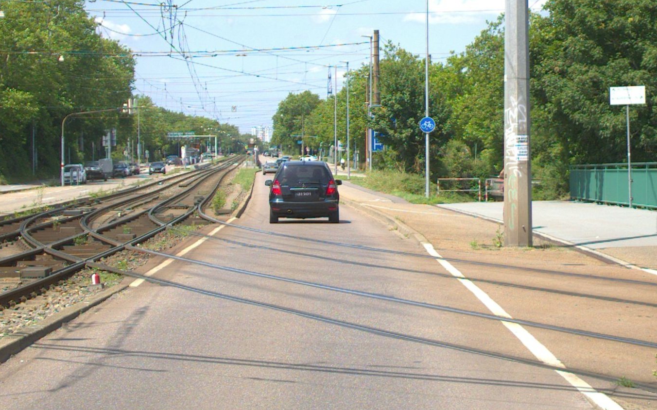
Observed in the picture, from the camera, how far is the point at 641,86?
55.6 m

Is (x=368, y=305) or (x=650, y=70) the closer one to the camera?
(x=368, y=305)

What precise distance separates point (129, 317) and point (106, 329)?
3.49 ft

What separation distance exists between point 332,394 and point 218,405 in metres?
0.86

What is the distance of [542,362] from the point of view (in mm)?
12900

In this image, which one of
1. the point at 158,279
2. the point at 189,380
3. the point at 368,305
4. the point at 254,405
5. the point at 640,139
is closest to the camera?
the point at 254,405

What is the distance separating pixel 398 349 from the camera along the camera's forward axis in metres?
13.6

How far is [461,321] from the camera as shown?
1575 centimetres

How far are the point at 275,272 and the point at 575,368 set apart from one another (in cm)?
1023

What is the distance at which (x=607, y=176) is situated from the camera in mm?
56244

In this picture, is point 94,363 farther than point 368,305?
No

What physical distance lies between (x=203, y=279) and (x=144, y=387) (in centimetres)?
994

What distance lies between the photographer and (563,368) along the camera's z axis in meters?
12.7

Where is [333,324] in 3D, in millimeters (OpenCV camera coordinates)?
(45, 1118, 15702)

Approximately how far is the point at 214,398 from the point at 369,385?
1185 millimetres

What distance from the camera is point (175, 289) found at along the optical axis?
19746 millimetres

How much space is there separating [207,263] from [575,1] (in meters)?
33.4

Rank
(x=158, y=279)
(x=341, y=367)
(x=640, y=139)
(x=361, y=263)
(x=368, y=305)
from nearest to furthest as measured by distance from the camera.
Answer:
1. (x=341, y=367)
2. (x=368, y=305)
3. (x=158, y=279)
4. (x=361, y=263)
5. (x=640, y=139)

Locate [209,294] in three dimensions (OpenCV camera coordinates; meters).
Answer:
(-1.35, 1.01, 18.96)

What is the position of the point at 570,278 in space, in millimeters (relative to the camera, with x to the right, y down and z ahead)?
(3042, 924, 20935)

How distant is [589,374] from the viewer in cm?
1222

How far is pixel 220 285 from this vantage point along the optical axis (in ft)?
66.9

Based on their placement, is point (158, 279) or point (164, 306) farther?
point (158, 279)
